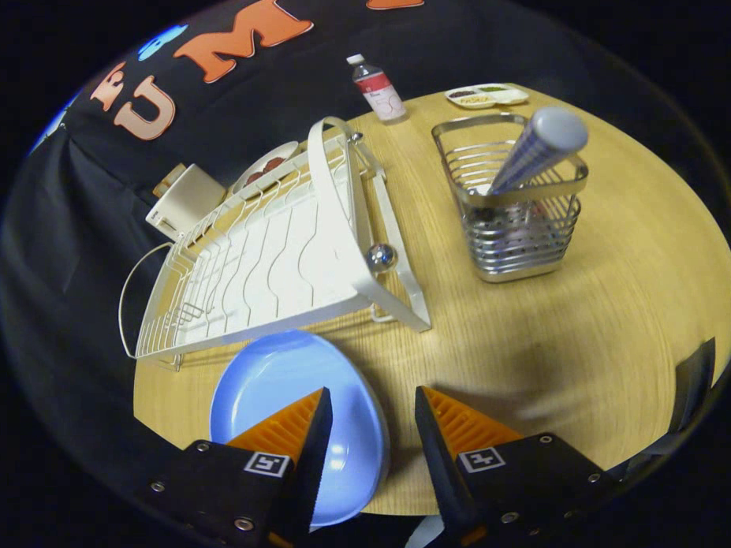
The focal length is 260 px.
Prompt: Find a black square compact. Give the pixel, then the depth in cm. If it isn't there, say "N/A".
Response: N/A

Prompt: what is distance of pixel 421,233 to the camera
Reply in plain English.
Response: 23.4 centimeters or so.

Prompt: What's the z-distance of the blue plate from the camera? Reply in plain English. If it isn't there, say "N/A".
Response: The blue plate sits about 19.7 centimeters away.

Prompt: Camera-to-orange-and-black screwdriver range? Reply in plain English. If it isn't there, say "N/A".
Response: N/A

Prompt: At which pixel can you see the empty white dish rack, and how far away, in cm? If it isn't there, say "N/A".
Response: 274,254, 31.5 centimeters

